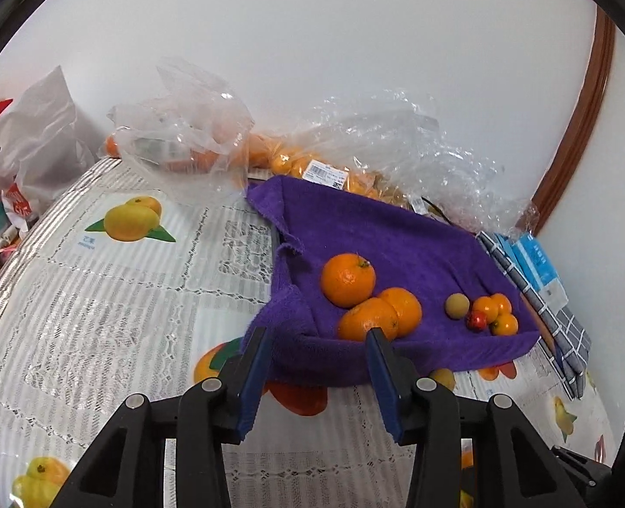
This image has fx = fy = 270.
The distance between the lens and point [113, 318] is 13.2 centimetres.
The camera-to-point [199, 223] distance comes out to 23.2 centimetres.
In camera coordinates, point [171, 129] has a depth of 19.5 centimetres.
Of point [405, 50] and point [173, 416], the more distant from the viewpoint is point [405, 50].
